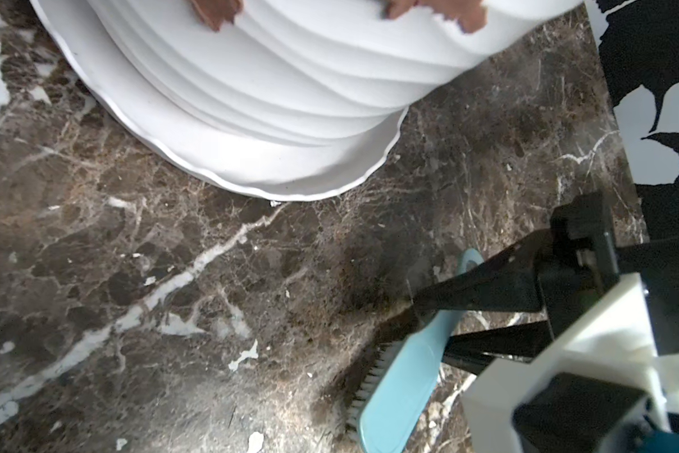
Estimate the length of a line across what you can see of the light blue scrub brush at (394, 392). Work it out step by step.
Actual size ≈ 8.0 cm
Edges: (364, 452), (433, 317)
Size in the image = √((433 − 364)² + (452 − 317)²) = 152 px
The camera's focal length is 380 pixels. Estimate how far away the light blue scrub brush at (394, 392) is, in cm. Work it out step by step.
Distance = focal length × actual size ÷ size in the image = 380 × 8.0 ÷ 152 = 20.0 cm
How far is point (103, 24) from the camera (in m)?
0.144
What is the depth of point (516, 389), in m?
0.119
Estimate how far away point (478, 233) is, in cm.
29.6
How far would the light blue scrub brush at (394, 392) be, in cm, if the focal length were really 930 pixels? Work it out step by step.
Distance = focal length × actual size ÷ size in the image = 930 × 8.0 ÷ 152 = 48.9 cm
